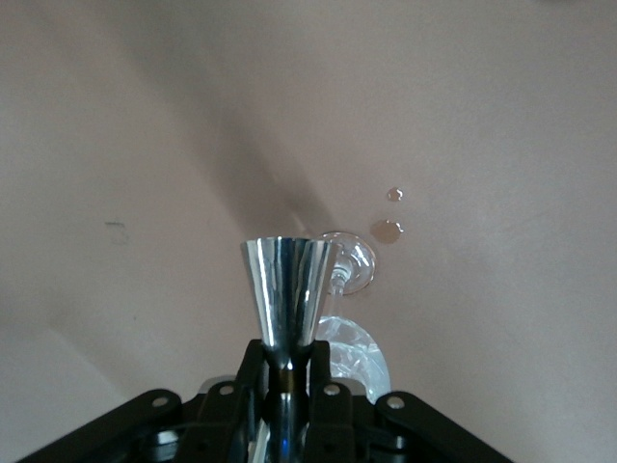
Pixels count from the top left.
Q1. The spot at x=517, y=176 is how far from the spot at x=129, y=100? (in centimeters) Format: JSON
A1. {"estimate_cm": 32.1}

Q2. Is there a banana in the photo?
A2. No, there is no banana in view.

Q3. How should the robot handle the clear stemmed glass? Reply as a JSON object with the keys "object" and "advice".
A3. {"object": "clear stemmed glass", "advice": "Grip it gently and move it slowly, since glass can break."}

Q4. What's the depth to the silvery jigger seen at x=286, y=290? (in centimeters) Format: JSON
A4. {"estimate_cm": 14.1}

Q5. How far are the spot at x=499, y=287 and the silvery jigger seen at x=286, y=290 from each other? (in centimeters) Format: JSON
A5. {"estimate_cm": 27.6}

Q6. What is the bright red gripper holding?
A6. The gripper is black; it holds a shiny metal jigger.

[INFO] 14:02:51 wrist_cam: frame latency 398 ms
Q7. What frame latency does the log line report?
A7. The log line reports a frame latency of 398 ms.

